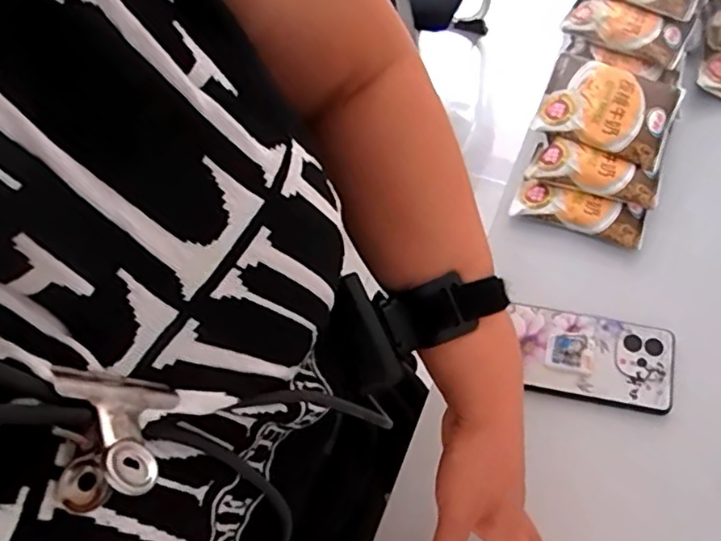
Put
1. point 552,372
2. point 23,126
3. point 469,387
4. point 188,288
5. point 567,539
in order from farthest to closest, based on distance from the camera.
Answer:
point 552,372, point 567,539, point 469,387, point 188,288, point 23,126

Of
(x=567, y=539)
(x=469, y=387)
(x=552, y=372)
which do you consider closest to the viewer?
(x=469, y=387)

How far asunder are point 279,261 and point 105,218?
0.056 m

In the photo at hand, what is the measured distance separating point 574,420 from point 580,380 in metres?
0.034

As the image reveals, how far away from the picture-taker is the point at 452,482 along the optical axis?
334 mm

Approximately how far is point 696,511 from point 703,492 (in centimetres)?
1.7

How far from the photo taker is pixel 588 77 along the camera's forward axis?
577 millimetres

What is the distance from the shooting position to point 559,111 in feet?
1.881

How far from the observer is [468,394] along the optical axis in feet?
1.108

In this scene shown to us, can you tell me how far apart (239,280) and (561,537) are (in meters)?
0.367

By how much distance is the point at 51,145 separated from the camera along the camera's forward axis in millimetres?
173

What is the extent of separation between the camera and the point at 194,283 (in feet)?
0.671

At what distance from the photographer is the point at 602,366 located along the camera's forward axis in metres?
0.496

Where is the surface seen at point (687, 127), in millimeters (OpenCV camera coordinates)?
(359, -158, 607)

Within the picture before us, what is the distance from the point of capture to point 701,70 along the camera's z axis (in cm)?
61.6

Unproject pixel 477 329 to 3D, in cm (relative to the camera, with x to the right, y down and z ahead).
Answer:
(6.7, 3.3, 33.3)

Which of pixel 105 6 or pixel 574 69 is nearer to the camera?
pixel 105 6

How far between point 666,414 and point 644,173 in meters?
0.231

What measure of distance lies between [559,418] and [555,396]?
0.019m

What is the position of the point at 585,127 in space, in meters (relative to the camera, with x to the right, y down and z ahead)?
(0.223, -0.141, 0.562)

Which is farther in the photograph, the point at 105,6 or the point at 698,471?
the point at 698,471

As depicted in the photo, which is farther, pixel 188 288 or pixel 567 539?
pixel 567 539

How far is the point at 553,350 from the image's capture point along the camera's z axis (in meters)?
0.512
